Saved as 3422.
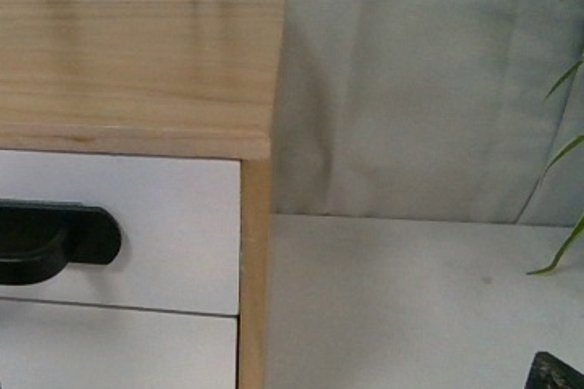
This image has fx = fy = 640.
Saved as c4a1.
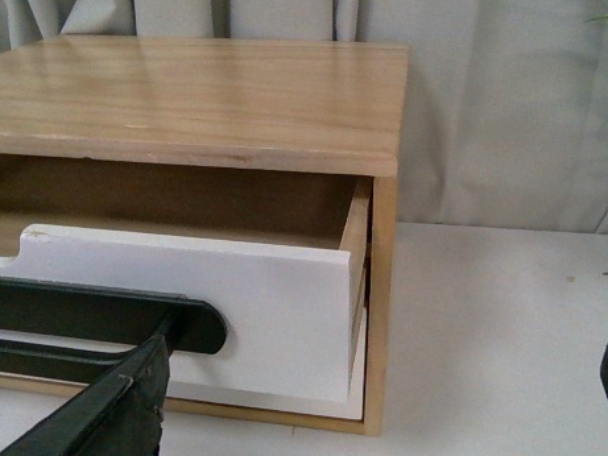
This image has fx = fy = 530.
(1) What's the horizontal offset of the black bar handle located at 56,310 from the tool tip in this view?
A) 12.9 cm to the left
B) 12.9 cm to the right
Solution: A)
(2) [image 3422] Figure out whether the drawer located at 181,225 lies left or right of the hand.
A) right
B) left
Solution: B)
